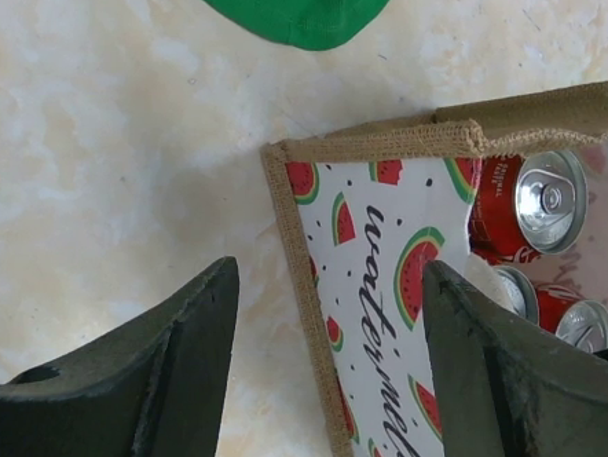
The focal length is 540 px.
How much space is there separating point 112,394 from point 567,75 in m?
0.460

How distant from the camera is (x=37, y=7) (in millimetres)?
251

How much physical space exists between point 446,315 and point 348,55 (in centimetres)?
24.8

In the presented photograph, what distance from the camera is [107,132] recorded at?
0.880ft

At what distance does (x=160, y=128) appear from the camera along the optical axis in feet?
0.919

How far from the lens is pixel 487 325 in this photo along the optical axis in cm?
9.6

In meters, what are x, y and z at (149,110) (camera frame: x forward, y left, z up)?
(0.277, 0.079, 0.061)

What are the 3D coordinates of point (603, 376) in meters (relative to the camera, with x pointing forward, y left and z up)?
(0.072, -0.041, -0.020)

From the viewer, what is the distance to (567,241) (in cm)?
26.1

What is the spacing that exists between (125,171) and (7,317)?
8.6 centimetres

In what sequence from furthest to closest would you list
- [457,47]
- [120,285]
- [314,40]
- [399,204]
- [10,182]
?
1. [457,47]
2. [314,40]
3. [120,285]
4. [10,182]
5. [399,204]

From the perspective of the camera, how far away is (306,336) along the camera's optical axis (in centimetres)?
32.6

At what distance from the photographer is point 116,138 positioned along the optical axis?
10.63 inches

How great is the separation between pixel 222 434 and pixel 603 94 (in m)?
0.265

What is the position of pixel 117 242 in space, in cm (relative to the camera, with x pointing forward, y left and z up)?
(27.3, 9.3, -0.7)

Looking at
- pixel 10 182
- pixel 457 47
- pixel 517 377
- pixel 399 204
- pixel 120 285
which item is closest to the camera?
pixel 517 377

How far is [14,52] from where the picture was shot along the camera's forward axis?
24.8 centimetres

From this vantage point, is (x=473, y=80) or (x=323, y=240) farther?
(x=473, y=80)

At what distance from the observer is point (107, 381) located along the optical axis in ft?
0.239

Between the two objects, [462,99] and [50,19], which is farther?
[462,99]

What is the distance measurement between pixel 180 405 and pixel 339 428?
0.853 feet

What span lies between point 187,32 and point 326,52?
0.281 ft
